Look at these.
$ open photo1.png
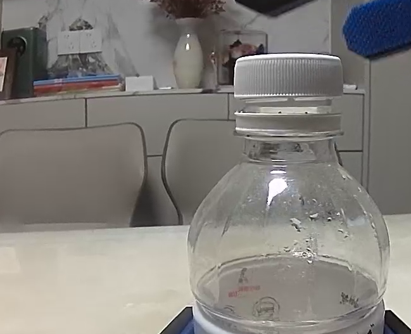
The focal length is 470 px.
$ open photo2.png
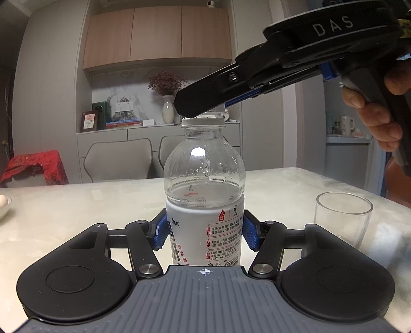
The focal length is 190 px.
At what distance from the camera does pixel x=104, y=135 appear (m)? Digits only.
1.28
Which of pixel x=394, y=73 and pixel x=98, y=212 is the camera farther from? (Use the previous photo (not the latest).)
pixel x=394, y=73
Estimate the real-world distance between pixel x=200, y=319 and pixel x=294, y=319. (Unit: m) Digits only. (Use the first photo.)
0.03
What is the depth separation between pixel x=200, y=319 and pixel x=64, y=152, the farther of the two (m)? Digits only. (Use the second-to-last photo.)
1.11
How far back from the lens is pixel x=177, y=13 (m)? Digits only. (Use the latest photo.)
1.27
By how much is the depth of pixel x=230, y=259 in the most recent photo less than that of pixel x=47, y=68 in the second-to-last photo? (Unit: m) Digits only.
1.59
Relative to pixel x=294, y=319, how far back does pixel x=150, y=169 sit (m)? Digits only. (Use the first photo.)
1.30
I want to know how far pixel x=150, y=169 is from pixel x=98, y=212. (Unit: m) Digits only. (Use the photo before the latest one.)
0.24
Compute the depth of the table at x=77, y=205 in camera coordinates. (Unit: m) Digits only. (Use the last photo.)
0.43
